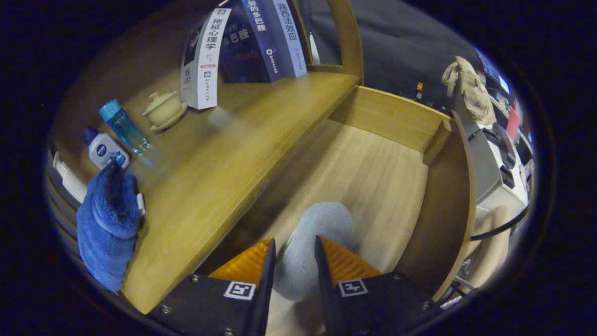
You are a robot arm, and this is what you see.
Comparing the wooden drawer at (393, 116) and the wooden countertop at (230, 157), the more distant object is the wooden drawer.
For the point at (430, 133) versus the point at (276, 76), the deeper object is the point at (276, 76).
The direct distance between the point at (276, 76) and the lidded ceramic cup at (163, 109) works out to twenty-one centimetres.
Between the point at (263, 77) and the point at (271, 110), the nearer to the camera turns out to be the point at (271, 110).
